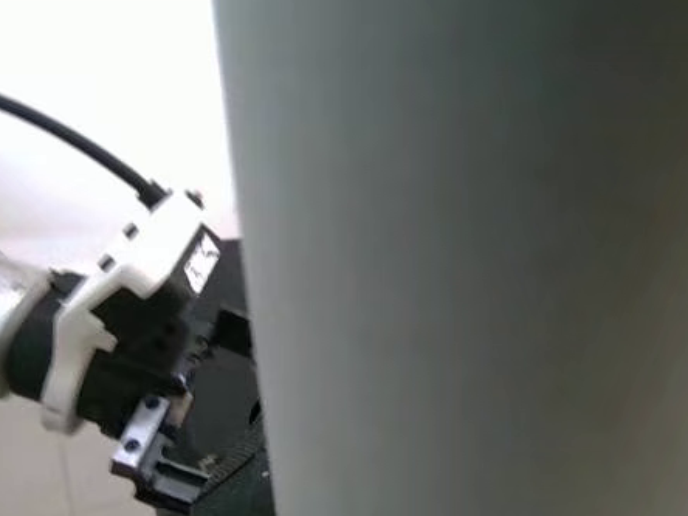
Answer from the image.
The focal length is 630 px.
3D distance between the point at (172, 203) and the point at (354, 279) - 19.9 centimeters.
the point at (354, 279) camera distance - 4.5 centimeters.
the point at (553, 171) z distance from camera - 3.7 centimeters.
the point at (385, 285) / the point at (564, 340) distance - 1.3 centimeters.
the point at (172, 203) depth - 23.2 centimeters.
